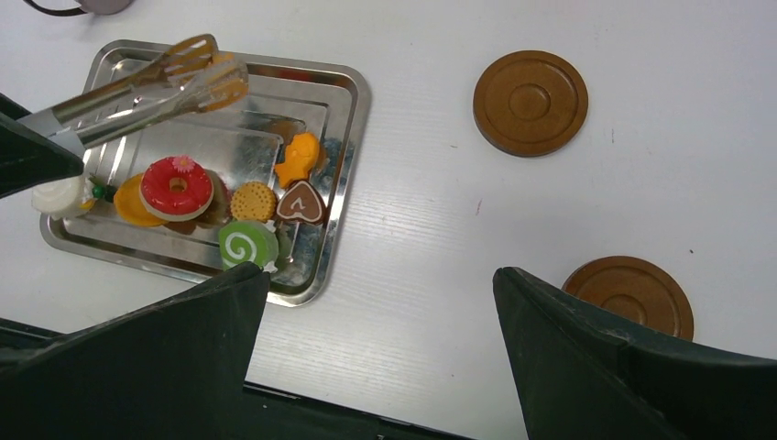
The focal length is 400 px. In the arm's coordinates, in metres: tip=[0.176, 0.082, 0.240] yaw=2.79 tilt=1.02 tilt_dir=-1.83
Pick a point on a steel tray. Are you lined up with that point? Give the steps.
Steel tray: at (309, 96)
Going straight down, the gripper lands at: (419, 271)
Error right in the picture ≈ -0.120 m
Error up in the picture ≈ 0.189 m
Picture right, in the arm's axes = (cos(yaw), sin(yaw)) = (cos(2.79), sin(2.79)) = (-0.939, 0.344)
Picture up, in the arm's axes = (-sin(yaw), cos(yaw)) = (-0.344, -0.939)
Move = error right × picture right + error up × picture up = -0.120 × (-0.939, 0.344) + 0.189 × (-0.344, -0.939) = (0.048, -0.219) m
Goal = tip + move = (0.176, 0.082) + (0.048, -0.219) = (0.224, -0.137) m
Distance to move = √(0.048² + (-0.219)²) = 0.224 m
Lined up (within 0.02 m)? 0.224 ≥ 0.02, so no
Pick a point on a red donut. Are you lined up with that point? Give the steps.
Red donut: at (176, 183)
Going straight down, the gripper lands at: (419, 271)
Error right in the picture ≈ -0.248 m
Error up in the picture ≈ 0.088 m
Picture right, in the arm's axes = (cos(yaw), sin(yaw)) = (cos(2.79), sin(2.79)) = (-0.939, 0.344)
Picture up, in the arm's axes = (-sin(yaw), cos(yaw)) = (-0.344, -0.939)
Move = error right × picture right + error up × picture up = -0.248 × (-0.939, 0.344) + 0.088 × (-0.344, -0.939) = (0.203, -0.168) m
Goal = tip + move = (0.176, 0.082) + (0.203, -0.168) = (0.379, -0.086) m
Distance to move = √(0.203² + (-0.168)²) = 0.264 m
Lined up (within 0.02 m)? 0.264 ≥ 0.02, so no
